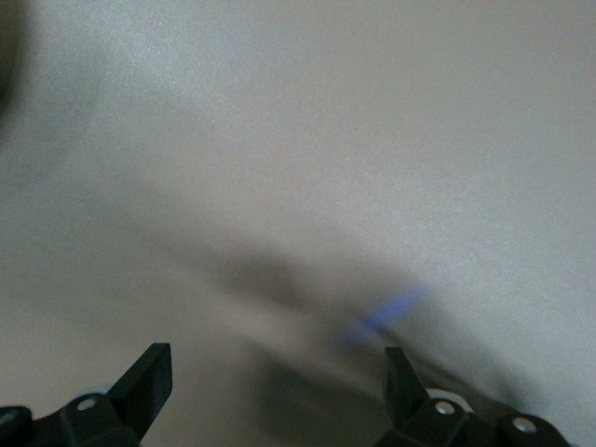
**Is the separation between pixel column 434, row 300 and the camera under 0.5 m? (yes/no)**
yes

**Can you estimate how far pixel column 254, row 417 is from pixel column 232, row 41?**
0.222 m

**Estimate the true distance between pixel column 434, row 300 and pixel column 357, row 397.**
0.079 m

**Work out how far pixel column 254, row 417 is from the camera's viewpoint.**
0.226 m

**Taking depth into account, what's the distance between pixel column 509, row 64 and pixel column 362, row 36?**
0.087 m

